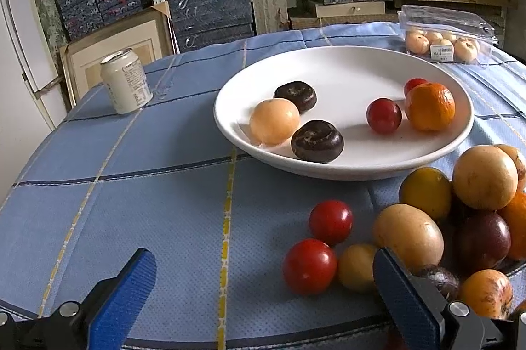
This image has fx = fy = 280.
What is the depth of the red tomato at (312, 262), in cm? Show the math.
Actual size ≈ 3.1 cm
Edge pixels: (292, 291), (326, 244)
Size in pixels = √((326 - 292)² + (291 - 244)²) = 58 px
Depth = focal length · actual size / size in pixels = 280 · 3.1 / 58 = 15.0 cm
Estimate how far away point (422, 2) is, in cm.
99.9
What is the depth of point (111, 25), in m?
1.092
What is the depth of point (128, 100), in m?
0.368
